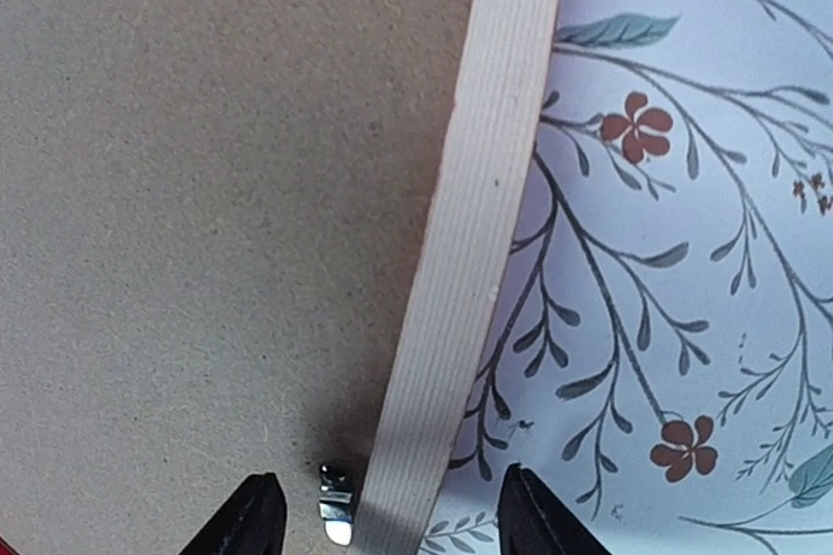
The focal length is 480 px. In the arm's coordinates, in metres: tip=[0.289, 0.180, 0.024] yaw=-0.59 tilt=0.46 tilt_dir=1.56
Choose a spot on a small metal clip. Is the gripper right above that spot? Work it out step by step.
Small metal clip: pixel (337, 486)
Spot straight below the gripper: (394, 485)
Error right in the picture ≈ -0.019 m
Error up in the picture ≈ -0.010 m
Picture right, in the arm's axes = (cos(yaw), sin(yaw)) = (cos(-0.59), sin(-0.59)) = (0.831, -0.556)
Picture up, in the arm's axes = (-sin(yaw), cos(yaw)) = (0.556, 0.831)
Move = error right * picture right + error up * picture up = -0.019 * (0.831, -0.556) + (-0.010) * (0.556, 0.831) = (-0.021, 0.002) m
New position = tip + move = (0.289, 0.180) + (-0.021, 0.002) = (0.268, 0.182) m
Length of the move = sqrt((-0.021)^2 + 0.002^2) = 0.021 m
Lined up (within 0.02 m)? 0.021 >= 0.02, so no
